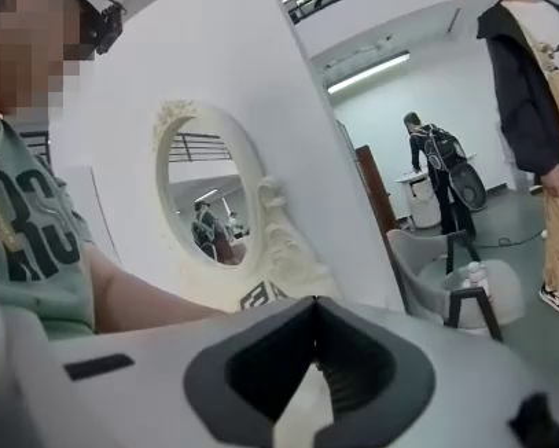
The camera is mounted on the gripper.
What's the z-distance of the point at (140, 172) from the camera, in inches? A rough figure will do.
36 in, roughly.
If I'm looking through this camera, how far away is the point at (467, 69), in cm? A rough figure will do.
Estimated at 175 cm.
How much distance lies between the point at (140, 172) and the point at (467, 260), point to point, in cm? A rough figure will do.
My estimate is 173 cm.
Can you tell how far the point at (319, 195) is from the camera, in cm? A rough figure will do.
Close to 55 cm.
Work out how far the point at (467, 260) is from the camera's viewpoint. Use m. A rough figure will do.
It's 0.84 m away.
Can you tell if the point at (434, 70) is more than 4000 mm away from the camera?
No
